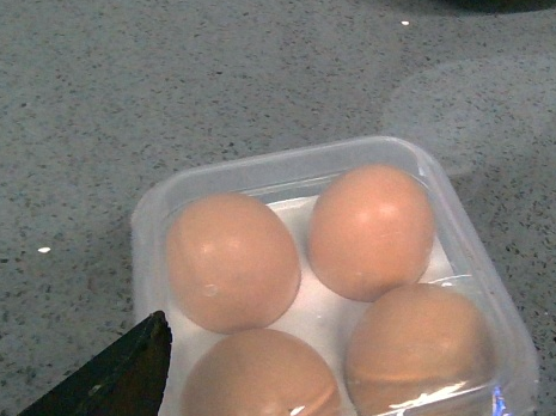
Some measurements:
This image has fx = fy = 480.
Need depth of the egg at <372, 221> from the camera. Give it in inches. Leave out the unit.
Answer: 5.5
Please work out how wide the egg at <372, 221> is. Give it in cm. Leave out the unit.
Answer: 3.8
